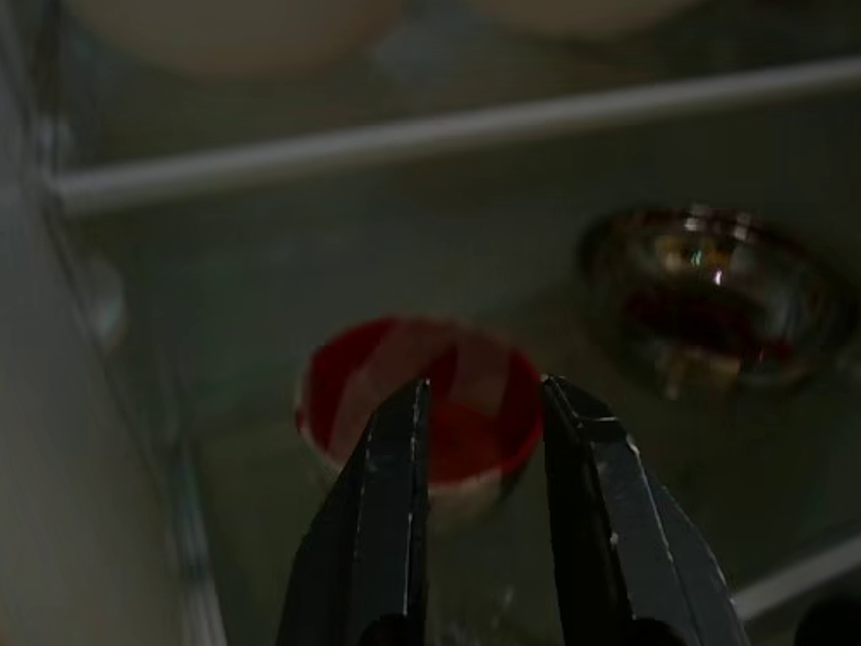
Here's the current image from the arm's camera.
For the metal bowl at (707, 299) and the small red bowl at (487, 404), whose distance to the camera is larger?

the metal bowl

Looking at the metal bowl at (707, 299), how wide is it?

16.5 centimetres

